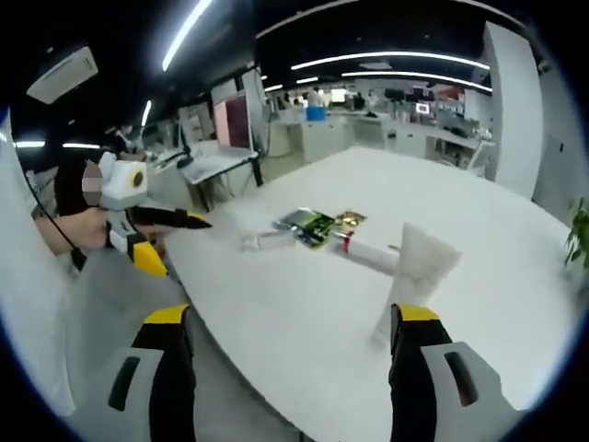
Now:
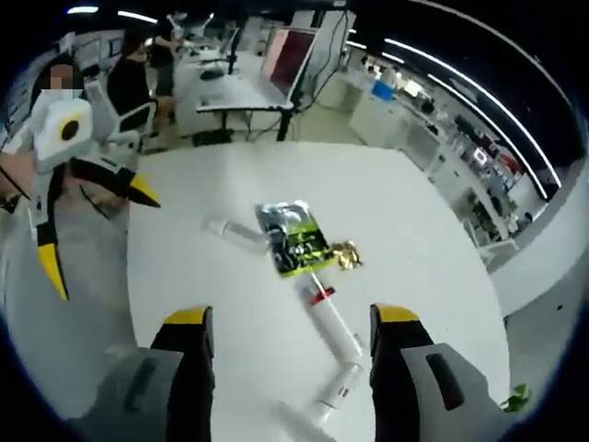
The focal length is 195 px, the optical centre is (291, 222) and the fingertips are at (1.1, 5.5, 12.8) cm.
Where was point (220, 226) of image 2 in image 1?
[254, 240]
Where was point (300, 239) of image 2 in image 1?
[314, 225]
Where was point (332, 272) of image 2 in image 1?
[347, 229]
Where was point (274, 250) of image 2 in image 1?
[301, 237]
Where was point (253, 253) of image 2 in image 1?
[286, 247]
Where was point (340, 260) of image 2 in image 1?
[348, 222]
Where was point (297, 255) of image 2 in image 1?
[317, 233]
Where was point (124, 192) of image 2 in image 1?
[182, 224]
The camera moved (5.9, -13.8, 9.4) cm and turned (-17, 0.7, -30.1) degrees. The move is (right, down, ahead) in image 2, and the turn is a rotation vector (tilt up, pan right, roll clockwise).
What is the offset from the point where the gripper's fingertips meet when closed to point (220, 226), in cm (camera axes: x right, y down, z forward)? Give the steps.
In image 1: (254, 240)
Lens distortion: small
Corrected for the turn = (254, 240) rotated by (17, -0.7, 30.1) degrees = (262, 162)
Shift in y = 162 − 226 = -64 px
Pixels from centre = 162 − 222 = -60 px
Depth = (focal length × move down − pixels from centre × move ahead) / shift = (195 × (-13.8) − (-60) × 9.4) / (-64) = (-2691 − (-564)) / (-64) = -2127 / (-64) = 33.2 cm
Right of the camera ≈ -12.7 cm
Down from the camera ≈ 0.7 cm
From the fingertips = (right, down, depth) − fingertips = (-12.7, 0.7, 33.2) − (1.1, 5.5, 12.8) = (-13.8, -4.8, 20.4) cm
If I closed now, would that point be between the fingertips? no
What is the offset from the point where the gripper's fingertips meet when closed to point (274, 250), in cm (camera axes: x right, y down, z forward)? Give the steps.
In image 1: (301, 237)
Lens distortion: small
Corrected for the turn = (301, 237) rotated by (17, -0.7, 30.1) degrees = (305, 184)
Shift in y = 184 − 250 = -66 px
Pixels from centre = 184 − 222 = -38 px
Depth = (focal length × move down − pixels from centre × move ahead) / shift = (195 × (-13.8) − (-38) × 9.4) / (-66) = (-2691 − (-357.2)) / (-66) = -2333.8 / (-66) = 35.4 cm
Right of the camera ≈ -3.0 cm
Down from the camera ≈ 5.2 cm
From the fingertips = (right, down, depth) − fingertips = (-3.0, 5.2, 35.4) − (1.1, 5.5, 12.8) = (-4.1, -0.3, 22.6) cm
If I closed now, would that point be between the fingertips? no
